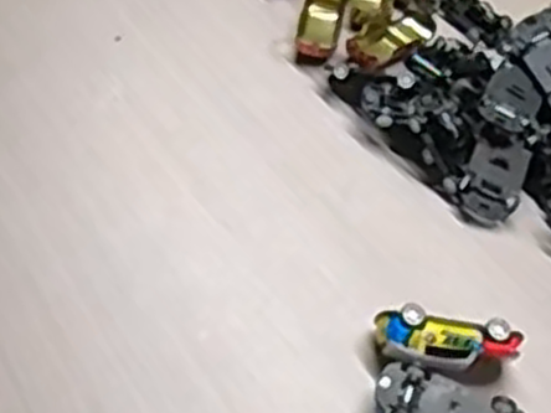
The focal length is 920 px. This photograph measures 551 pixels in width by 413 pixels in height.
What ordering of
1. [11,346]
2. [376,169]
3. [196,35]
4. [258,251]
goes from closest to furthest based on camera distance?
[11,346] < [258,251] < [376,169] < [196,35]

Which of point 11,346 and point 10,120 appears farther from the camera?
point 10,120

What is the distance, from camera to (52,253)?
0.466m

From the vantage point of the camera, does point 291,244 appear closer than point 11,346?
No

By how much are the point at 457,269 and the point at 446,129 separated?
7.8 centimetres

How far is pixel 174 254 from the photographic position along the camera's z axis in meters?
0.470

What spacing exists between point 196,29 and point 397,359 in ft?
0.878

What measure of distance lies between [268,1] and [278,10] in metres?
0.011

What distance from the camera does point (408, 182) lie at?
0.531 meters

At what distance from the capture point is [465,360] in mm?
432

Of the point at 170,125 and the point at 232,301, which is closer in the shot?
the point at 232,301

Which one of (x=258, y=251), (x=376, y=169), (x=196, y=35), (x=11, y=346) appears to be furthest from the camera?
(x=196, y=35)

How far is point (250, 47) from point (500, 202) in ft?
0.598

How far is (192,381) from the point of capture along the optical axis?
42.5cm

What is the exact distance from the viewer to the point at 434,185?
52.7 centimetres

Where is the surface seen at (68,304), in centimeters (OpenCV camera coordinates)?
(-10.1, 4.8, 44.5)

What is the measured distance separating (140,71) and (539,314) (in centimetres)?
26.4

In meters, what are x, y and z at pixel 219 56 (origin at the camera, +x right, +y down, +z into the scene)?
(-0.036, -0.095, 0.581)

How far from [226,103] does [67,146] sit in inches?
3.99

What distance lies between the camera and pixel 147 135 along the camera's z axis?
52.7 cm

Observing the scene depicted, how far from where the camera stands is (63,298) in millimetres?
447

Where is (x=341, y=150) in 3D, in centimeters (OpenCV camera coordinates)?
(3.7, -3.2, 53.5)

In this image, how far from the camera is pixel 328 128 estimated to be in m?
0.545
